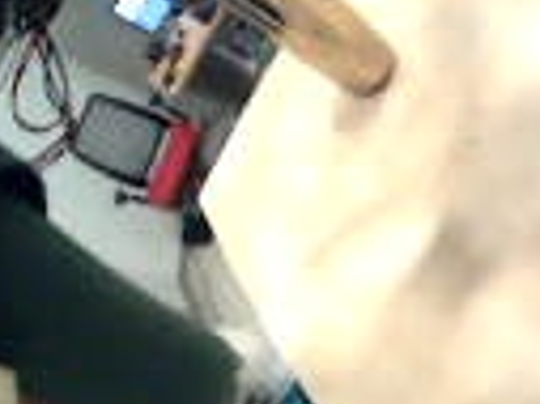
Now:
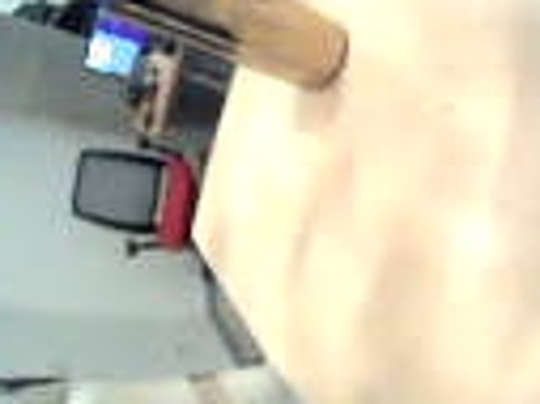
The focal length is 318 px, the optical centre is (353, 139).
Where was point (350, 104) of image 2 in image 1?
[387, 117]
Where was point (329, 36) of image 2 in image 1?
[380, 53]
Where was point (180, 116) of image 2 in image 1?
[199, 83]
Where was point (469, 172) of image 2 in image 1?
[480, 198]
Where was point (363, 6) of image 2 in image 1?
[416, 34]
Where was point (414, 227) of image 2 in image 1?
[425, 233]
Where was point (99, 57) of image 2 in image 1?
[129, 6]
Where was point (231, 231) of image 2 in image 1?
[244, 204]
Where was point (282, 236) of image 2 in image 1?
[298, 218]
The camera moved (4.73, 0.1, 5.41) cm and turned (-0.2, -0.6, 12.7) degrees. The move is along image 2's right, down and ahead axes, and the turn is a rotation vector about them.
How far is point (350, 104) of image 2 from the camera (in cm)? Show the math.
Same point in image 1: (387, 117)
Lens distortion: small
Without the rotation = (387, 117) rotated by (0.2, 0.6, -12.7) degrees = (385, 109)
Shift in x = 385 - 350 = 35 px
Pixels from centre = 385 - 353 = 32 px
Depth = (focal length × move right - pixels from centre × move ahead) / shift = (318 × 4.73 - 32 × 5.41) / 35 = (1504.14 - 173.12) / 35 = 1331.02 / 35 = 38.0 cm
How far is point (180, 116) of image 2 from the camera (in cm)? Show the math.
Same point in image 1: (199, 83)
Lens distortion: too large to triangulate
Depth by eye ≈ 213.9 cm
